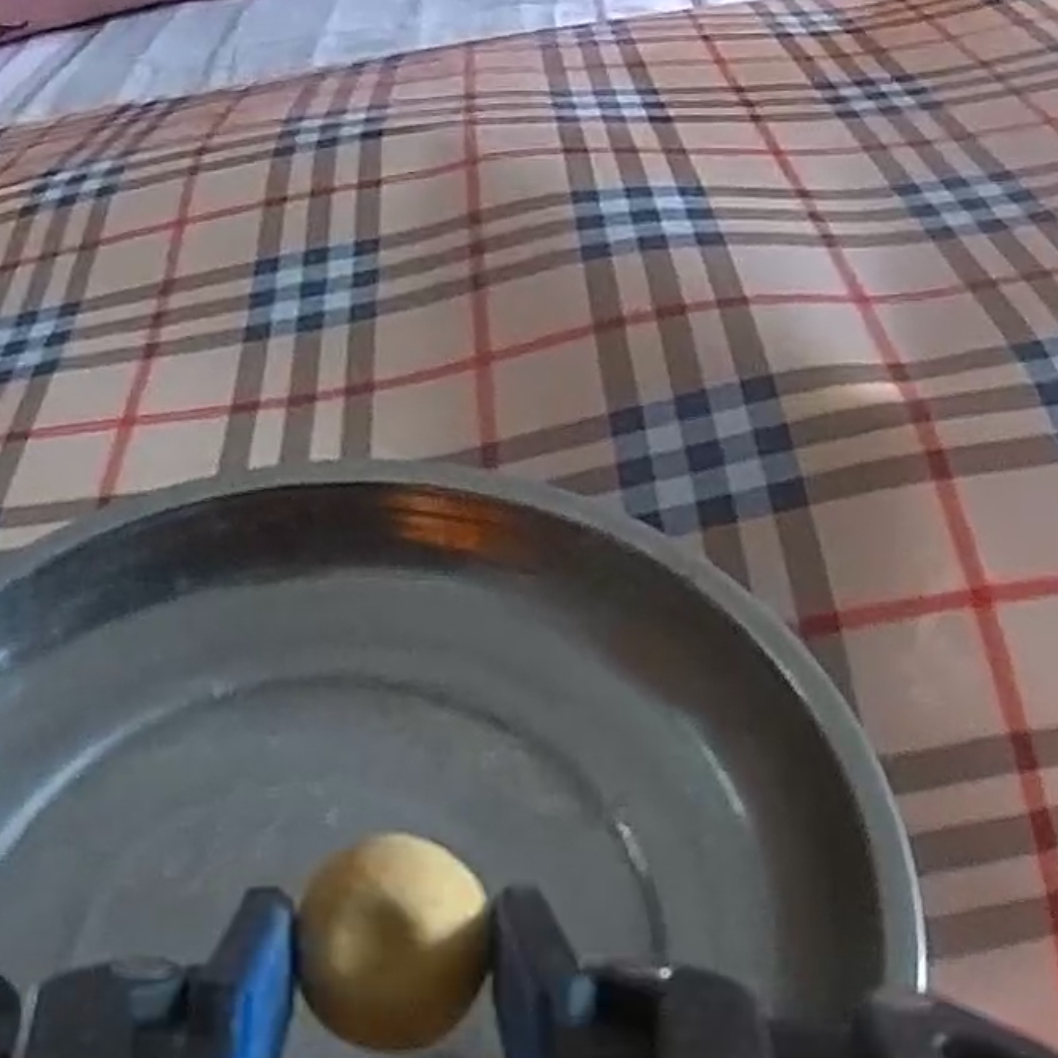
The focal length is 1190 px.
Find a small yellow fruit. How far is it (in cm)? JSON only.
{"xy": [393, 914], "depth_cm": 13.2}
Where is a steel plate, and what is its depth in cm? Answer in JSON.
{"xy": [217, 683], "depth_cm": 25.0}
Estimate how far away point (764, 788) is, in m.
0.200
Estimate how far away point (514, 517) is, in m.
0.241
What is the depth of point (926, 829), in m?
0.198
